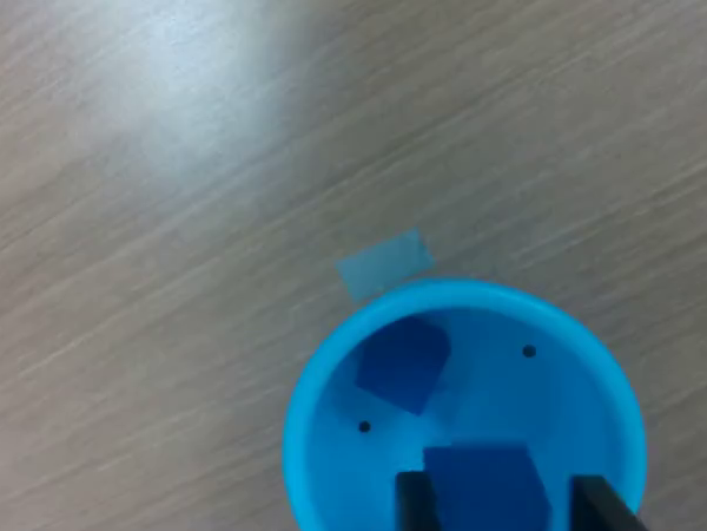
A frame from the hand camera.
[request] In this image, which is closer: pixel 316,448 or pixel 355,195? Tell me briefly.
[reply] That would be pixel 316,448.
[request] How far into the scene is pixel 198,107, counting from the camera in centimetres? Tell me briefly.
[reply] Roughly 26.6 cm from the viewpoint.
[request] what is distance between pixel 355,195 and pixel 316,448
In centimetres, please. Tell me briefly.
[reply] Around 9.6 cm, point to point.
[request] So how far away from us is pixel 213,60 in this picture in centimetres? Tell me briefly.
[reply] The depth is 26.3 cm.
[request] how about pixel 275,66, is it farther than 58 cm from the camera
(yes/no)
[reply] no
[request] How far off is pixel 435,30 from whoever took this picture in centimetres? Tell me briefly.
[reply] Its depth is about 25.7 cm.
